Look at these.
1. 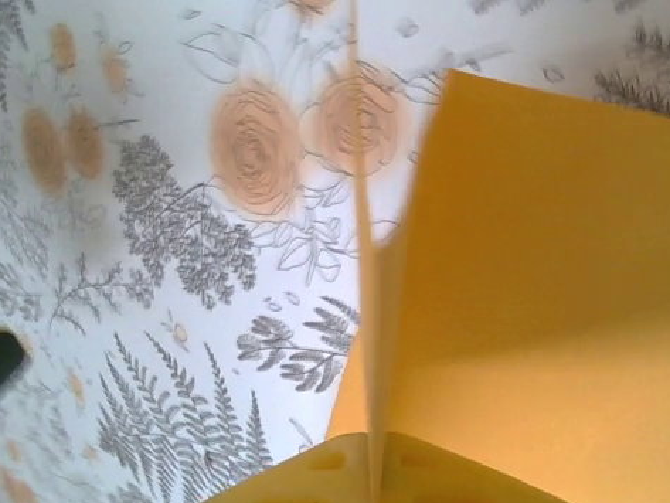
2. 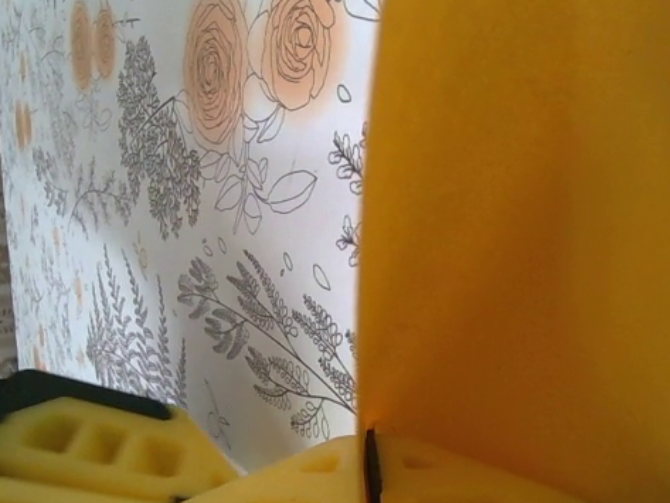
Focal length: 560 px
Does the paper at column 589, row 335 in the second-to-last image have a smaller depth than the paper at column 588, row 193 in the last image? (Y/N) N
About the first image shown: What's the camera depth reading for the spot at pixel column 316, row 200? approx. 6.3 in
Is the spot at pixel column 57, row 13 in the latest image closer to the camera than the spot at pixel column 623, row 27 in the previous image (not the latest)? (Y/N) N
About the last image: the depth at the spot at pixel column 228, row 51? approx. 5.5 in
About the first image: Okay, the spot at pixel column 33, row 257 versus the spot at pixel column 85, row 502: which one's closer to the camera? the spot at pixel column 33, row 257
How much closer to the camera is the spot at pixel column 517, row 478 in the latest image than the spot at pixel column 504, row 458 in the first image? 2.4 in
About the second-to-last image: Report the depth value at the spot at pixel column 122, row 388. approx. 10.9 in
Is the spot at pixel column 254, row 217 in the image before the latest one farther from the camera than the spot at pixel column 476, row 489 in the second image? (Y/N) Y
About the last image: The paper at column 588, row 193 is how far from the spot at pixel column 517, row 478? approx. 1.5 in
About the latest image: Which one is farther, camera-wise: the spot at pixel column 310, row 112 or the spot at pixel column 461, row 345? the spot at pixel column 310, row 112
